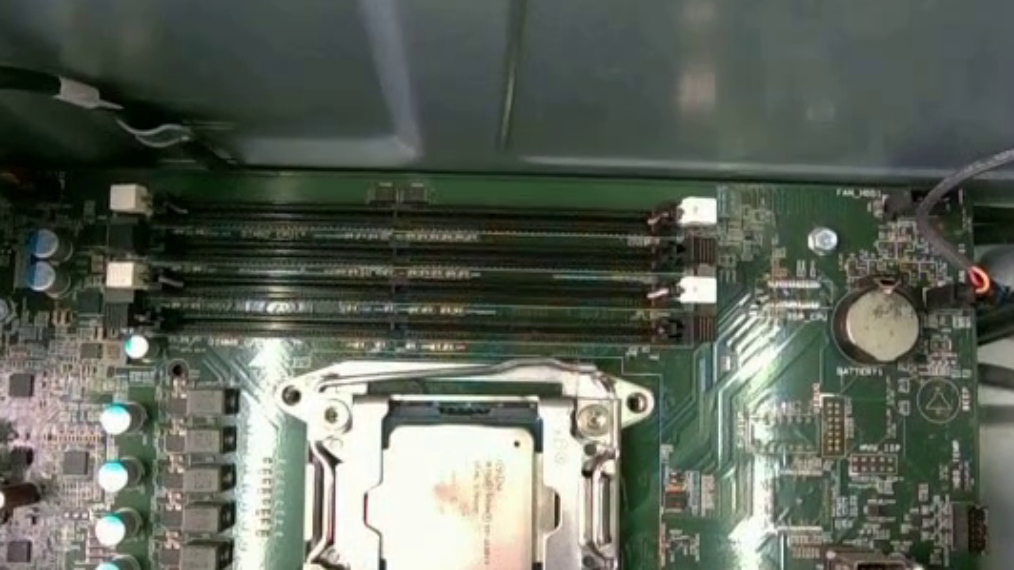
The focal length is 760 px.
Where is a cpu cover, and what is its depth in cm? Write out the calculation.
Location: (340, 508)
Edges: (307, 500), (618, 500)
Apparent size = 618 - 307 = 311 px
Real size ≈ 8.2 cm
Distance = focal length · real size / apparent size = 760 · 8.2 / 311 = 20.0 cm
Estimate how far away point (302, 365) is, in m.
0.207
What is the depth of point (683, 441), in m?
0.207
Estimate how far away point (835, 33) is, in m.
0.131
